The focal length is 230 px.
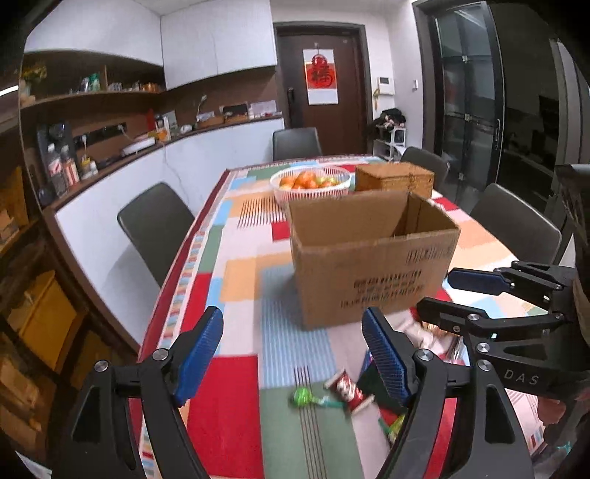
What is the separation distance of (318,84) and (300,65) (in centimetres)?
30.0

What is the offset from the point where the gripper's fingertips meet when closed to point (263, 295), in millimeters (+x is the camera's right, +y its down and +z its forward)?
(-51, 46, 270)

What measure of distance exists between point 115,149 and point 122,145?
9.9 cm

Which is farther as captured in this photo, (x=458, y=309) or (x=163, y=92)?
(x=163, y=92)

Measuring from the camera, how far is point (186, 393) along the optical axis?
6.1 centimetres

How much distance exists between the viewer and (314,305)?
291 millimetres

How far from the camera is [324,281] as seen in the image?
0.873 ft

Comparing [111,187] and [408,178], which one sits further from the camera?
[111,187]

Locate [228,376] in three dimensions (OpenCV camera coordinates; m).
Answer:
(-0.089, 0.176, 0.274)

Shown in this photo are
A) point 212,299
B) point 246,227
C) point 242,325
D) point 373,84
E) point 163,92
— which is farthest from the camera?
point 373,84

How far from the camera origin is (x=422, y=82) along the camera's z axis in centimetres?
132.6

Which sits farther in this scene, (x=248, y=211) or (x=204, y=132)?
(x=204, y=132)

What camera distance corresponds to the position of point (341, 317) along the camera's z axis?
31.4 cm

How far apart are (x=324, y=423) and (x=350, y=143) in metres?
2.67

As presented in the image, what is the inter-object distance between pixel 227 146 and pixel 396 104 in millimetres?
1823

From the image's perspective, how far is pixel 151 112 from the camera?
160.3cm

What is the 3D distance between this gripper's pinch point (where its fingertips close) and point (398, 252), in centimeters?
17.8

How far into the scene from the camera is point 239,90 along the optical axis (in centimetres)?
175.2

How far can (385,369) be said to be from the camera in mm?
77

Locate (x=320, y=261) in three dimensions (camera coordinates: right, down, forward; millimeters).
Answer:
(31, 11, 247)

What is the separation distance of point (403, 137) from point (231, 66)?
1772mm

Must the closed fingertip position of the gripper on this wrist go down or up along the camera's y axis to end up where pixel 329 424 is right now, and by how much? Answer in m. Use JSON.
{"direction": "down", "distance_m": 0.173}

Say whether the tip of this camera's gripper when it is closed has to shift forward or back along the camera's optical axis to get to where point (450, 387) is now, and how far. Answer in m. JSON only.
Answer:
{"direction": "back", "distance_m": 0.074}

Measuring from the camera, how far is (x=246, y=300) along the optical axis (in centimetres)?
39.3

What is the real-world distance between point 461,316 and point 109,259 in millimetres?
1115

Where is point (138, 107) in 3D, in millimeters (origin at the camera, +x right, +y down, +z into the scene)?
(-1410, -1314, 1406)

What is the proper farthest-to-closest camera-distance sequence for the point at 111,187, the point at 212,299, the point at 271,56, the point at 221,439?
1. the point at 271,56
2. the point at 111,187
3. the point at 212,299
4. the point at 221,439
